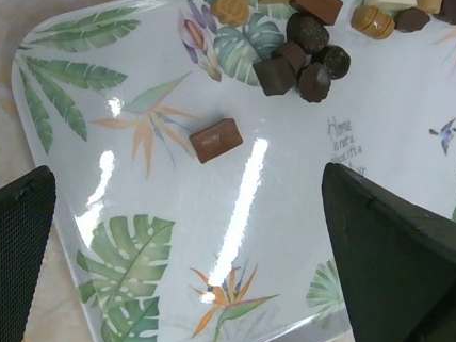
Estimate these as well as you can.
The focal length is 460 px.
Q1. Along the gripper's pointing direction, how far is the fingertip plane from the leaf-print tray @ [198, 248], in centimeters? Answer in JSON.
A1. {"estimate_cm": 7.0}

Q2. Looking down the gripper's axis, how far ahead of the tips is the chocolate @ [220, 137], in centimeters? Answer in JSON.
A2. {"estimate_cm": 12.1}

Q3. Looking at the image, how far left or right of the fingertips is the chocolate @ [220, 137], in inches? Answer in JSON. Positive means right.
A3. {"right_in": 0.9}

